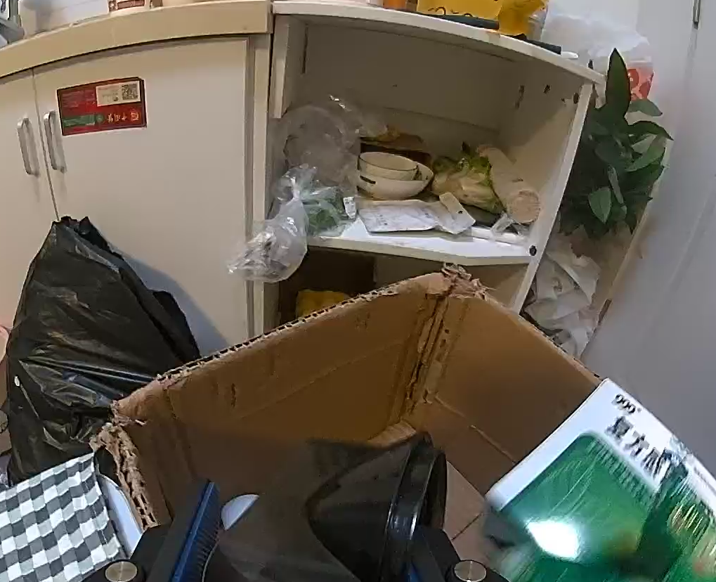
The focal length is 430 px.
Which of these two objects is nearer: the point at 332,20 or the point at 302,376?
the point at 302,376

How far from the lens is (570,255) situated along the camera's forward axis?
3.022ft

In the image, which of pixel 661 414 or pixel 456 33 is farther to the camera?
pixel 661 414

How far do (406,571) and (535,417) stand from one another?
0.207 metres

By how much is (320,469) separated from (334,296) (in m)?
0.921

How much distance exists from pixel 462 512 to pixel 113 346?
543mm

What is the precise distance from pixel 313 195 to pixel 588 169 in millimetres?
512

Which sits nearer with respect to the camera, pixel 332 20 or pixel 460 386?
pixel 460 386

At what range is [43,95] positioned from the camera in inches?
19.02

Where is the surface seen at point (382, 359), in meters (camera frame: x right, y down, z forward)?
(0.016, 0.043, 0.276)

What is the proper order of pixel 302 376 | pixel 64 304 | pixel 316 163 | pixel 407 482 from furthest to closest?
pixel 316 163, pixel 64 304, pixel 302 376, pixel 407 482

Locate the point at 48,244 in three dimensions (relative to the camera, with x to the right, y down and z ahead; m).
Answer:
(-0.463, -0.095, 0.543)

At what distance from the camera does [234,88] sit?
52.1 centimetres

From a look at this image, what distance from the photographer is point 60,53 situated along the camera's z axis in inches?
17.32

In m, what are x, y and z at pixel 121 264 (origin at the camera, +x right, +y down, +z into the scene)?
(-0.337, -0.051, 0.562)

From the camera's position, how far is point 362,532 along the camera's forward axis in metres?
0.081

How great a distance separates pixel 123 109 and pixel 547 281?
2.931 ft

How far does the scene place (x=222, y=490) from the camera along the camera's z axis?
0.225m

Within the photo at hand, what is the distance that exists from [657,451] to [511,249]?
63.0 centimetres

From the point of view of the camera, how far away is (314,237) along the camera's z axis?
2.211ft

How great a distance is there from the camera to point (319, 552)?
0.081 metres

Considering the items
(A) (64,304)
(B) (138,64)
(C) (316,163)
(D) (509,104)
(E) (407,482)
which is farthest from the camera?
(D) (509,104)

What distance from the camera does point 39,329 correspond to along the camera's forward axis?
1.843 feet
